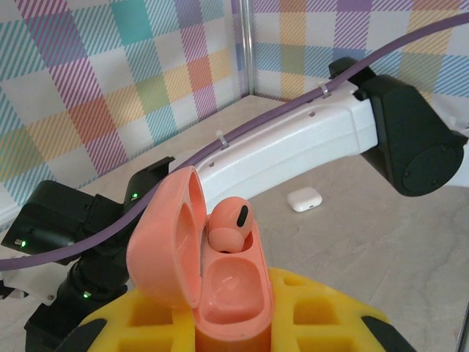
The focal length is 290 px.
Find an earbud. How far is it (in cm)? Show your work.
Position in the image: (231, 218)
Endpoints: (217, 251), (242, 198)
Size in pixels = √((242 - 217)² + (251 - 198)²) = 59 px
Real size ≈ 2.1 cm
Depth = focal length × real size / size in pixels = 290 × 2.1 / 59 = 10.3 cm
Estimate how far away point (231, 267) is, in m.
0.084
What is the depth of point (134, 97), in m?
0.731
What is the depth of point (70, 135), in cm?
64.3
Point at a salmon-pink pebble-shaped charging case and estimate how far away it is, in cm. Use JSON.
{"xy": [174, 267], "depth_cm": 5.8}
